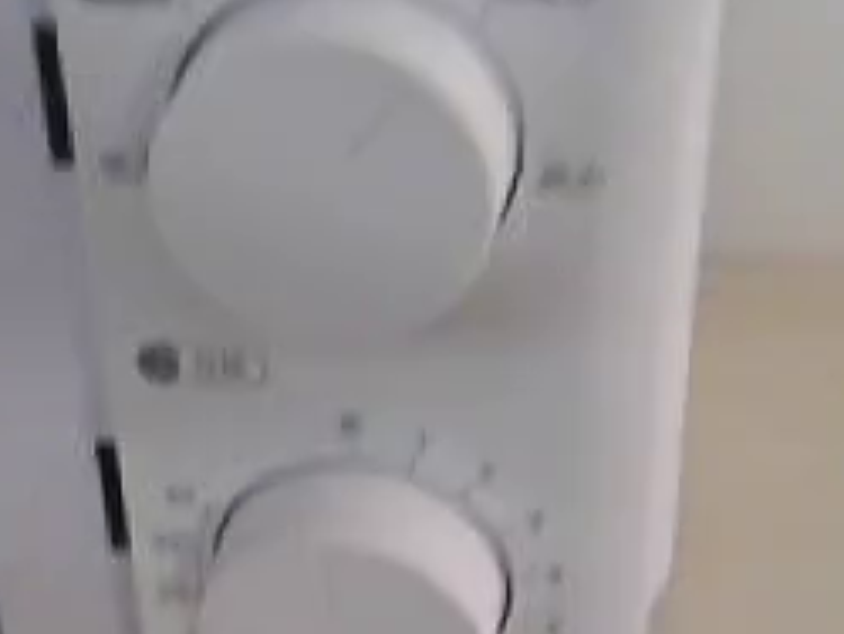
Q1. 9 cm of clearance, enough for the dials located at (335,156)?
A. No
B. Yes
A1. B

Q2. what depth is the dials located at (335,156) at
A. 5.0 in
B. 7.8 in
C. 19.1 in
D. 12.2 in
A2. B

